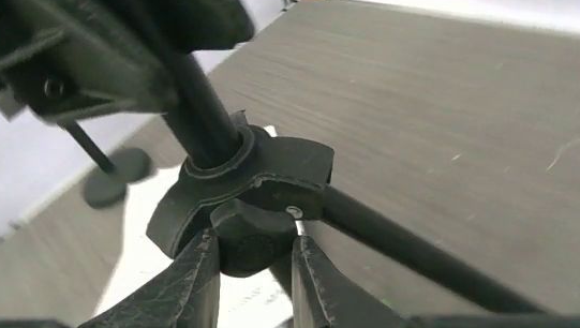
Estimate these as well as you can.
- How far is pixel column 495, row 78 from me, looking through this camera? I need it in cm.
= 52.6
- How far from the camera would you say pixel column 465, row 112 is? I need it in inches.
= 19.9
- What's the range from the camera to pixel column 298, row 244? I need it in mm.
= 129
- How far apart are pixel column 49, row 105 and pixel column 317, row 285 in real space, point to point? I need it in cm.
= 11.5
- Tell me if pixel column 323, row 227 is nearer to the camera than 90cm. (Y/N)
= Y
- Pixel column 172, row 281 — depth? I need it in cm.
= 9.8
